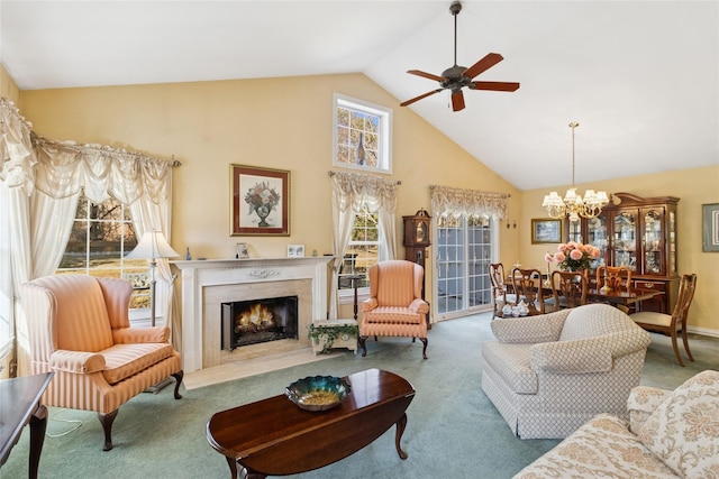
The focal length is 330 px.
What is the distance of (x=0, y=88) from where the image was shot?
250 centimetres

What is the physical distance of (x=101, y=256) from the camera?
3.28m

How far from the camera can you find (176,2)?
229 cm

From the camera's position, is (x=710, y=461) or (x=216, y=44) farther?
(x=216, y=44)

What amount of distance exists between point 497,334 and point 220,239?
304 cm

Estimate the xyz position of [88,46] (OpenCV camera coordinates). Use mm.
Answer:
(-2106, -1500, 2533)

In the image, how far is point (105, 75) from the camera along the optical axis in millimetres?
3000

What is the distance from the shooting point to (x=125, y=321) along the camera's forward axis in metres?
2.86

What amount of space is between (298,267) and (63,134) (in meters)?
2.62

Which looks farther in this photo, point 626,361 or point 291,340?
point 291,340

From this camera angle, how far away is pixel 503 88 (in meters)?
2.83

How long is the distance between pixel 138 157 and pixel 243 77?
1.49m

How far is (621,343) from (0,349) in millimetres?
4593

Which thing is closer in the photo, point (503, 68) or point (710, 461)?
point (710, 461)

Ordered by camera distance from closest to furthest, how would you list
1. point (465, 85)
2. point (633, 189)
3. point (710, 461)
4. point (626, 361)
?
point (710, 461) → point (626, 361) → point (465, 85) → point (633, 189)

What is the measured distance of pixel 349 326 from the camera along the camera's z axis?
3.93 meters

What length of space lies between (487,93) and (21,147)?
15.9 feet

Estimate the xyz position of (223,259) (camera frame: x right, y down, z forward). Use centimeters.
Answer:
(-149, 22, 357)

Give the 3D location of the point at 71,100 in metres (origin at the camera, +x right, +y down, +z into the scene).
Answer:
(-2.71, -1.31, 3.06)

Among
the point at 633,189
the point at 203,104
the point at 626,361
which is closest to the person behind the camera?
the point at 626,361

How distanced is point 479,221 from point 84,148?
19.3ft

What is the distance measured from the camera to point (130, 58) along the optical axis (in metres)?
2.83

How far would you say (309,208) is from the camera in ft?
14.3
